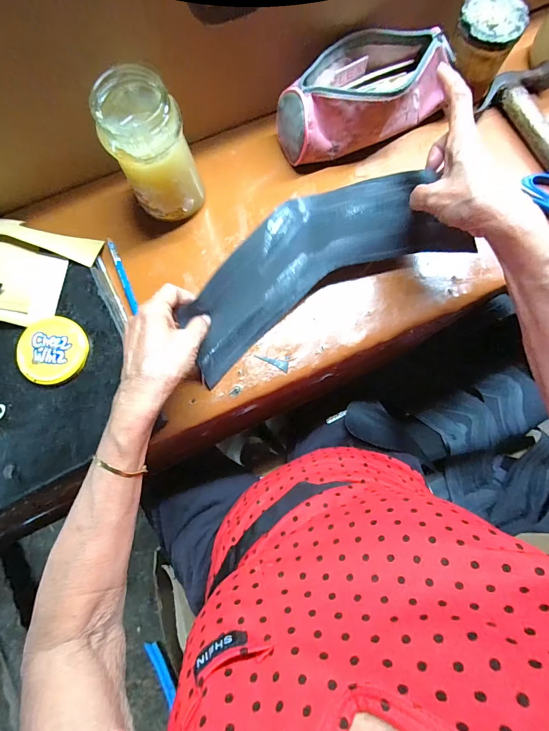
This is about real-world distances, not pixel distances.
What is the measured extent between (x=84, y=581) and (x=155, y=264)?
12.58 inches

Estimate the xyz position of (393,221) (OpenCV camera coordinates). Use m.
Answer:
(0.126, -0.152, 0.364)

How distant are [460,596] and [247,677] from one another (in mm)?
129

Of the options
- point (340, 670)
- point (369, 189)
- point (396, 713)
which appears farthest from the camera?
point (369, 189)

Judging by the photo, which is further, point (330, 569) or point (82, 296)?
point (82, 296)

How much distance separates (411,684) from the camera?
0.16m

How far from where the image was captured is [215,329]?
0.37 m

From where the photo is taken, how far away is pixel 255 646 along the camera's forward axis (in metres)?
0.20

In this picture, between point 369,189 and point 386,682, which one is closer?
point 386,682

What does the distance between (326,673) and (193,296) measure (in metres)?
0.30

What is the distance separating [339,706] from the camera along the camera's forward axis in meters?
0.17

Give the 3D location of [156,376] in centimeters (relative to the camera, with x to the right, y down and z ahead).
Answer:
(-9.6, 0.9, 28.2)

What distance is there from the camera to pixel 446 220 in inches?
11.81

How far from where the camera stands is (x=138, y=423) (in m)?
0.28

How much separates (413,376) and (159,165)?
20.33 inches

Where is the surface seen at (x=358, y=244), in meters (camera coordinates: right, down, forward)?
(0.091, -0.131, 0.372)

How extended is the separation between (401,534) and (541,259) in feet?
0.75

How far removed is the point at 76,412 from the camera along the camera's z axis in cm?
35.7

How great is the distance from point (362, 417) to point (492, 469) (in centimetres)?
37.7

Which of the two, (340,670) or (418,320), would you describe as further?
(418,320)

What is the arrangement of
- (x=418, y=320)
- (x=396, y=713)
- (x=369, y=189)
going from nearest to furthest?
(x=396, y=713), (x=369, y=189), (x=418, y=320)

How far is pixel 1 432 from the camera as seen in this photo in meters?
0.35

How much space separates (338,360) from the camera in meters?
0.39
